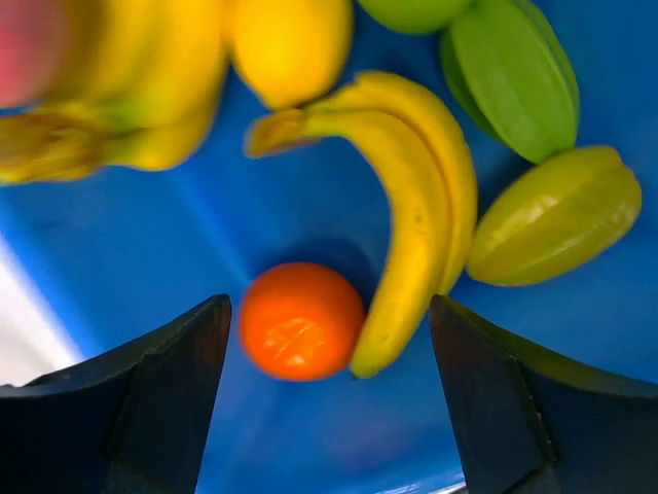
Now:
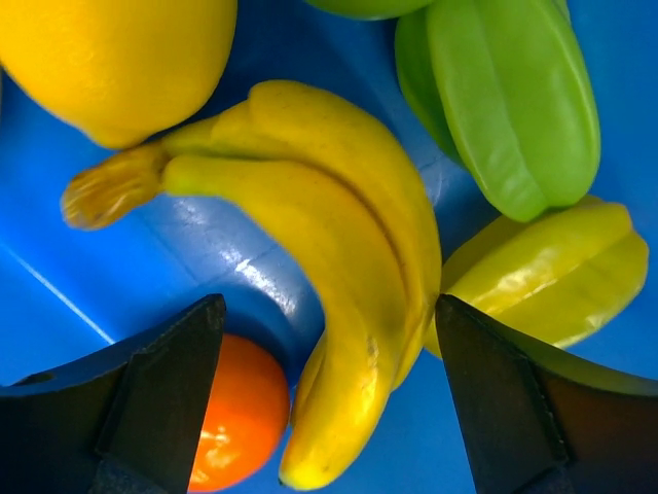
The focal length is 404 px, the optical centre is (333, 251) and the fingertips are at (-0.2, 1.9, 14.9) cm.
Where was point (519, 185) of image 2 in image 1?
[524, 126]
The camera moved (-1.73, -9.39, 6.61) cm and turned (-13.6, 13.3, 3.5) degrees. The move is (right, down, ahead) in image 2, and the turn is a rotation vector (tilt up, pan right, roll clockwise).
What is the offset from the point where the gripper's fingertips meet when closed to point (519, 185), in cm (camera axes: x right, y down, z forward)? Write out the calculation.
Same point in image 1: (524, 126)
Lens distortion: small
Without the rotation = (524, 126) rotated by (13.6, -13.3, -3.5) degrees = (422, 16)
Parallax in y = 16 - 185 = -169 px
Pixels from centre = 16 - 251 = -235 px
Depth = (focal length * move down - pixels from centre * move ahead) / parallax = (404 * (-9.39) - (-235) * 6.61) / (-169) = (-3793.56 - (-1553.35)) / (-169) = -2240.21 / (-169) = 13.3 cm
Right of the camera = (x - centre x) * depth / focal length = (519 - 333) * 13.3 / 404 = 6.1 cm
Down from the camera = (y - centre y) * depth / focal length = (185 - 251) * 13.3 / 404 = -2.2 cm
From the fingertips = (right, down, depth) - fingertips = (6.1, -2.2, 13.3) - (-0.2, 1.9, 14.9) = (6.3, -4.1, -1.6) cm
Between the fingers? no
